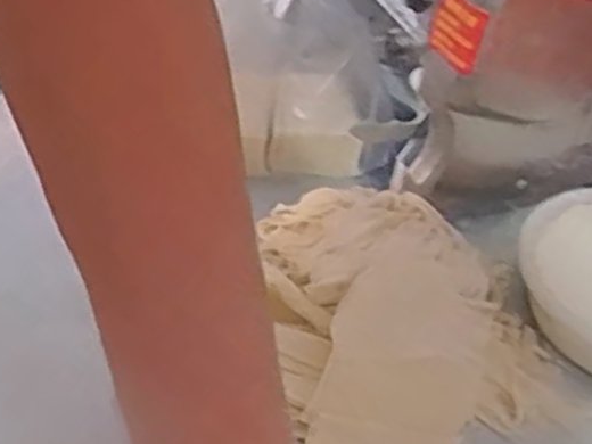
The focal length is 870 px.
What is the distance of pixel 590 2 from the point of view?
0.617 meters

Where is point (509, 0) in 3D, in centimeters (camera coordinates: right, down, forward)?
(14.1, -14.7, 59.1)

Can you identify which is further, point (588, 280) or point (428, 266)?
point (588, 280)

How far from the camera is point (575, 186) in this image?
0.788 meters

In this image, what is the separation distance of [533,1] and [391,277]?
0.213 m

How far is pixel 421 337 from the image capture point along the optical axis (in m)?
0.611

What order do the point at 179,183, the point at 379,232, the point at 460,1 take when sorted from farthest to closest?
the point at 379,232 → the point at 460,1 → the point at 179,183

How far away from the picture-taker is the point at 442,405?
0.611 metres

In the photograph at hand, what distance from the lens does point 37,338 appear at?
2.129ft

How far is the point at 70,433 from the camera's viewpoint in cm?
59.3

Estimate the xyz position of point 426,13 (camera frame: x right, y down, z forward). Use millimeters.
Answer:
(92, -147, 625)

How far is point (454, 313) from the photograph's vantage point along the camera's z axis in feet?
2.102

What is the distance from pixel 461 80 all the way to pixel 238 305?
1.316ft

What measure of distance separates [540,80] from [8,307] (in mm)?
438

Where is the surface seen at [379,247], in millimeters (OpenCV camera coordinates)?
(63, 19, 661)

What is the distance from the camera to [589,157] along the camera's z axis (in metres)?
0.782

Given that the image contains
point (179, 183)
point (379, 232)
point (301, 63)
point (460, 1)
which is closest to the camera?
point (179, 183)

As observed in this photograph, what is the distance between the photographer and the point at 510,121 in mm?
686

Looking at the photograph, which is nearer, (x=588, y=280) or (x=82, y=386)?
(x=82, y=386)

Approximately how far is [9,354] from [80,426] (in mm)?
86

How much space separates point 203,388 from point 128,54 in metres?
0.116

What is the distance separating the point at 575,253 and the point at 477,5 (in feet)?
0.826

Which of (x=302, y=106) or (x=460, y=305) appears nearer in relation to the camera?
(x=460, y=305)
